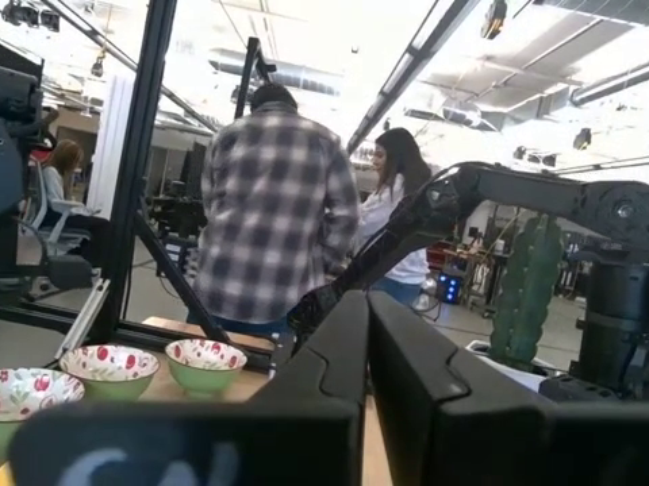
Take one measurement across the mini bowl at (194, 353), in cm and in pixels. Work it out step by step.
True size ~ 9.1 cm
Edges: (169, 368), (242, 368)
Size in pixels = 242 - 169 = 73 px
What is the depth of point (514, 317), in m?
0.563
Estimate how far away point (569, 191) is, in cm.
45.7
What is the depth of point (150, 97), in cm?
66.6
